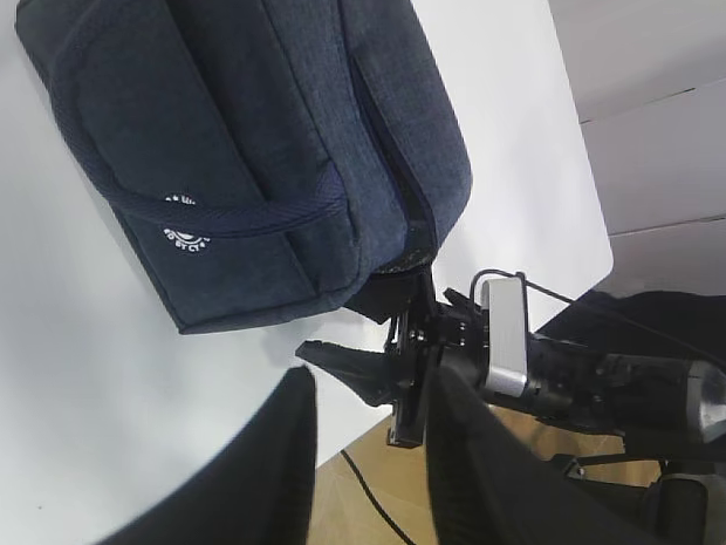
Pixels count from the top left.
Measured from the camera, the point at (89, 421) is 38 cm away.
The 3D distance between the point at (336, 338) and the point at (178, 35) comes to 31 cm.
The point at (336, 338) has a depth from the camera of 53 cm.
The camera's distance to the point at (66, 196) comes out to 38 cm.
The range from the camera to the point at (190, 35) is 29 cm.
